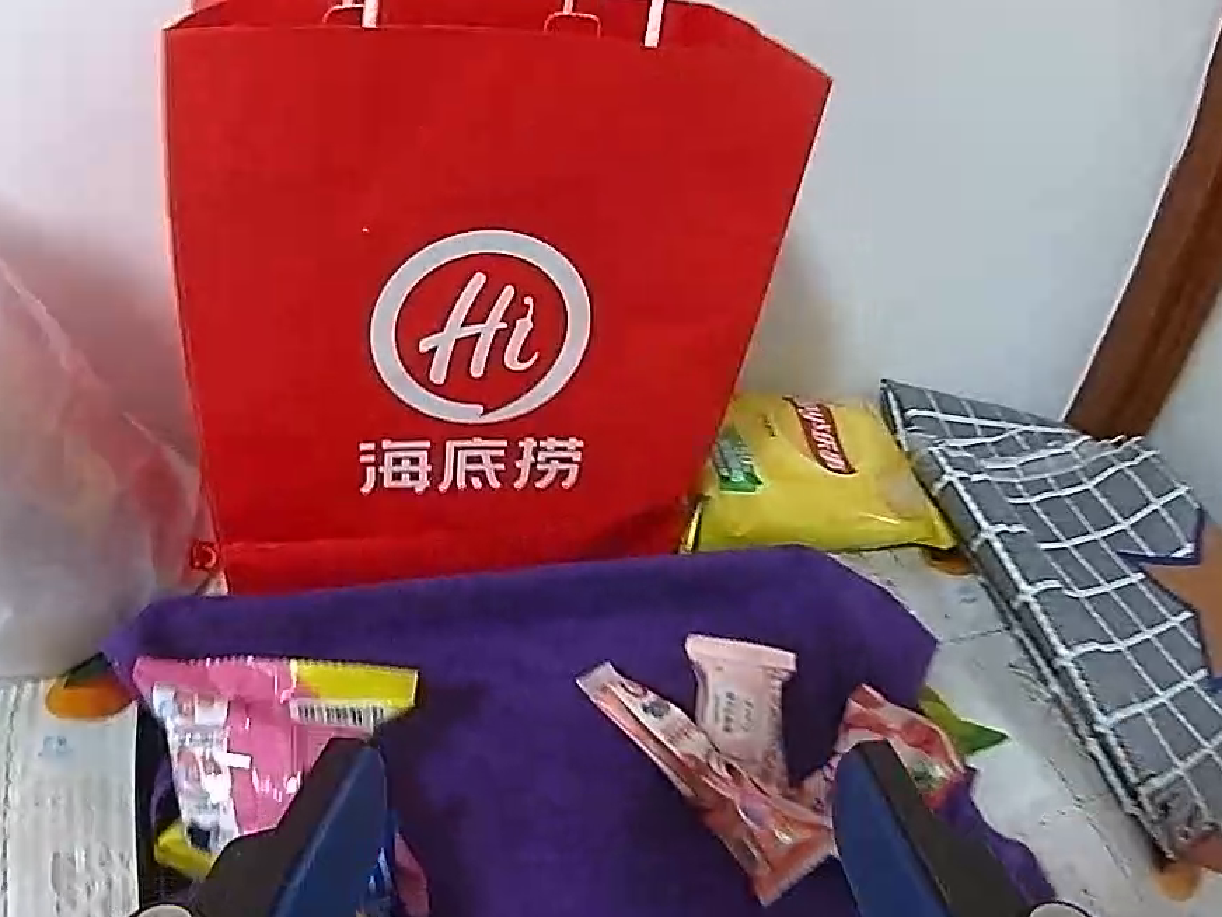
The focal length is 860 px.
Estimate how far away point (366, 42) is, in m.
0.22
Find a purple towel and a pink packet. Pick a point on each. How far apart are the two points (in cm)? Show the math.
Purple towel: pixel (590, 905), depth ≈ 31.3 cm
Pink packet: pixel (768, 829), depth ≈ 33.2 cm
Offset in the image plane ≈ 7.6 cm
Depth offset = 33.2 − 31.3 = 1.9 cm
Total distance = √(offset in the image plane² + depth offset²) = √(7.6² + 1.9²) = 7.8 cm
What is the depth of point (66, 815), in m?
0.29
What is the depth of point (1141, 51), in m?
0.46
